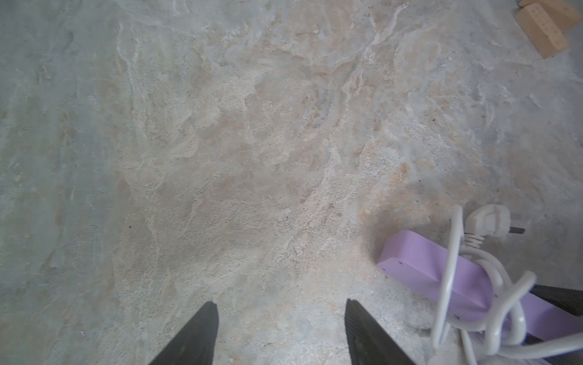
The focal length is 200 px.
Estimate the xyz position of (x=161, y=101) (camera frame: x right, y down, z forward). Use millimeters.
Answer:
(-155, -107, 260)

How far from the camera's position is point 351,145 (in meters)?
0.254

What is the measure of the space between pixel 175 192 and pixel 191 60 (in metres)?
0.169

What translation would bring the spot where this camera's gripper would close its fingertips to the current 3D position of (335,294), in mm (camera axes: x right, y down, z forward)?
(56, 53, 123)

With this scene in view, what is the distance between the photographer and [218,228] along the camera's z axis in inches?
9.04

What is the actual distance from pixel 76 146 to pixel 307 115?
0.282m

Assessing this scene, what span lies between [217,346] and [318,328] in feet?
0.343

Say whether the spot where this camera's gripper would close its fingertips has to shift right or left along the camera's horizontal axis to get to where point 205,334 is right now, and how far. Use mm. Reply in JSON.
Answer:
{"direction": "left", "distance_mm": 29}

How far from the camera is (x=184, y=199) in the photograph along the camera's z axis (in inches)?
9.27

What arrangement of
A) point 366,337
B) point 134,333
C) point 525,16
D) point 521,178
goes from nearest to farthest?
point 366,337
point 134,333
point 521,178
point 525,16

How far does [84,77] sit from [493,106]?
0.538 m

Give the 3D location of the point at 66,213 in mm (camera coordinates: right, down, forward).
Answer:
(-243, 23, 229)

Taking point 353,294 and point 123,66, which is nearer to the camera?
point 353,294

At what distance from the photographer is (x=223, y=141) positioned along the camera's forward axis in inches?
9.87

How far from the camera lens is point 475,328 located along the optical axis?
174 millimetres

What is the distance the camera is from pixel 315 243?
22.9 centimetres

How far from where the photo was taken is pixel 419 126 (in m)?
0.261

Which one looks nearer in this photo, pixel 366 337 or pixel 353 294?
pixel 366 337

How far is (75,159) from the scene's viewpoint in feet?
0.794

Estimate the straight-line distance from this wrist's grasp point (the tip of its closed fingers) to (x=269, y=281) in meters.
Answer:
0.132

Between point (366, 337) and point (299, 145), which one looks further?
point (299, 145)

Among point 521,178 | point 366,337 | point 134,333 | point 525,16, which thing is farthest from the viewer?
point 525,16

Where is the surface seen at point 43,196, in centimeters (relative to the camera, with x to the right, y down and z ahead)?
(-27.3, 0.5, 23.2)

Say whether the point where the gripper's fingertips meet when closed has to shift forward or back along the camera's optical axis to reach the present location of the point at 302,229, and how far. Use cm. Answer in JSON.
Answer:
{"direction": "forward", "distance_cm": 13.6}

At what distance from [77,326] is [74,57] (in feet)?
1.012

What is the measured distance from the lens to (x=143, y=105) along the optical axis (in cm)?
25.8
